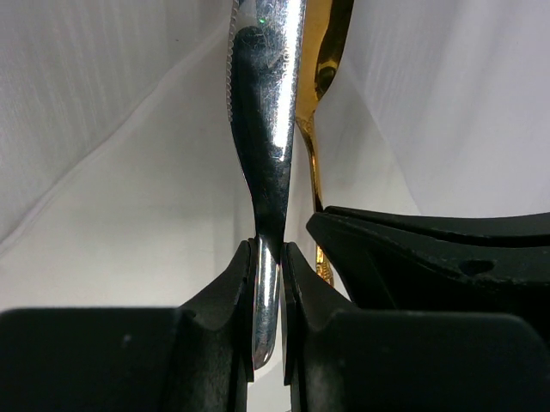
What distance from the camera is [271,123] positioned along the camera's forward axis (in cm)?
10.8

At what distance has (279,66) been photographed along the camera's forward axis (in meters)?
0.098

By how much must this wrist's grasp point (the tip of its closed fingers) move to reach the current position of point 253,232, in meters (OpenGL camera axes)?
(-0.009, 0.005, -0.029)

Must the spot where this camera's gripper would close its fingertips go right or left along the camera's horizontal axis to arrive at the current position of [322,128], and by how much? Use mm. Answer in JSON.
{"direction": "right", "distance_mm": 26}

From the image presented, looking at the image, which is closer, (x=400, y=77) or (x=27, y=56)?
(x=27, y=56)

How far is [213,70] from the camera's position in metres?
0.126

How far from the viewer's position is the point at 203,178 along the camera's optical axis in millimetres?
149

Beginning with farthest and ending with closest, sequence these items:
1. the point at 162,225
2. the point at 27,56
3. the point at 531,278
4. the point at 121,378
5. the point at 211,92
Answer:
the point at 162,225 → the point at 211,92 → the point at 27,56 → the point at 531,278 → the point at 121,378

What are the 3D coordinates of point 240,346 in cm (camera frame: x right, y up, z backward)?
(-0.8, -3.1, -7.5)

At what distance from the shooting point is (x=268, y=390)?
0.939 feet

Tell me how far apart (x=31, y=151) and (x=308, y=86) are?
0.101 meters

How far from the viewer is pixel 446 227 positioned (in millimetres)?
119

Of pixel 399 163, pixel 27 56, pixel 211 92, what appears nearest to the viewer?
pixel 27 56

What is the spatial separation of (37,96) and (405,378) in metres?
0.128

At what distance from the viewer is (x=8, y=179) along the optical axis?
4.60 inches

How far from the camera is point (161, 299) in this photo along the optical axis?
0.581ft

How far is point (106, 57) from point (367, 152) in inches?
5.12

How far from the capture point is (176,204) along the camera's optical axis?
0.493 feet

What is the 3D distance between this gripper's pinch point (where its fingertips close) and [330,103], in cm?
7.3

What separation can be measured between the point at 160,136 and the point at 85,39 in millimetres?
39

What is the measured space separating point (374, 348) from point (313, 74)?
0.112 m

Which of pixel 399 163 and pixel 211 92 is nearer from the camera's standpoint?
pixel 211 92

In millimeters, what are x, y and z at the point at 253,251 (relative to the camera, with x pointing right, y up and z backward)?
(-9, -17, -130)

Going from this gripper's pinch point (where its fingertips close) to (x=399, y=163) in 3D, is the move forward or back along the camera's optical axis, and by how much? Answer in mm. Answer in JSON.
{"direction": "forward", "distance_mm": 51}

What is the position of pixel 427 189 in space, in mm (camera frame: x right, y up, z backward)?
(102, 13, -227)

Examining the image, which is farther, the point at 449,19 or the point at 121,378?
the point at 449,19

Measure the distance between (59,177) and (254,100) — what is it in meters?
0.079
